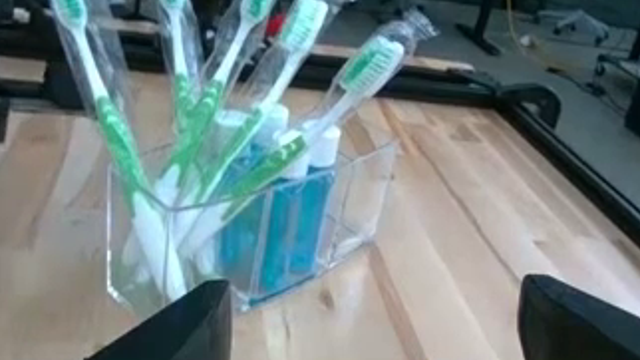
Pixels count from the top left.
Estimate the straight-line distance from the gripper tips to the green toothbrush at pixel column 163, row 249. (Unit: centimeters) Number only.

20.1

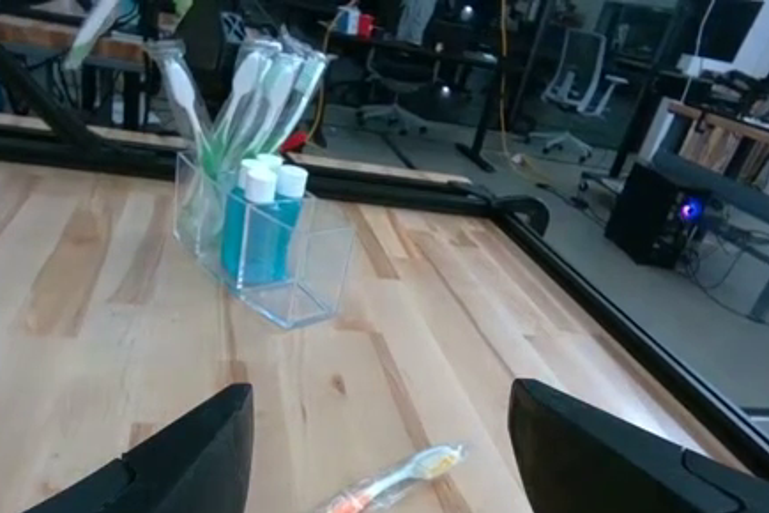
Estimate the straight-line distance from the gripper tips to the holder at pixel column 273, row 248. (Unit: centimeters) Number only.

36.8

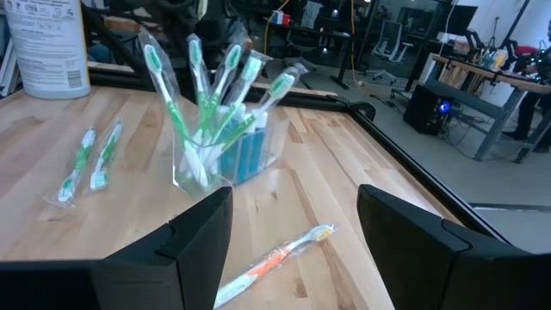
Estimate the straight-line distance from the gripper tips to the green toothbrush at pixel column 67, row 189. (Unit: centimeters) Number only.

31.6

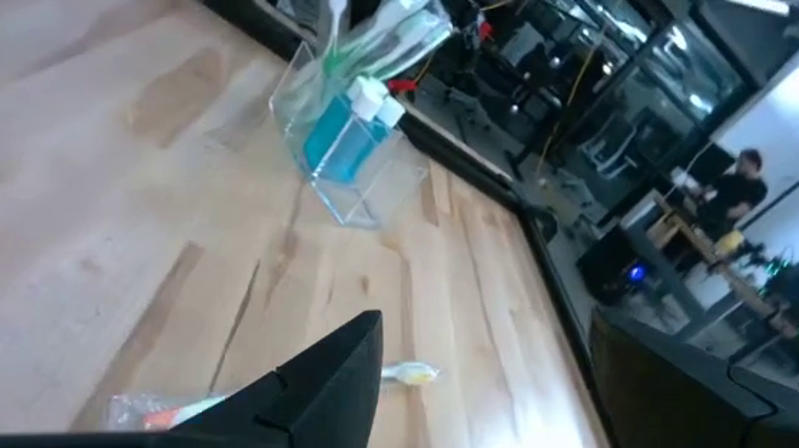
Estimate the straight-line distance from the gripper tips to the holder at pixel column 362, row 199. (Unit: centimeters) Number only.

38.8

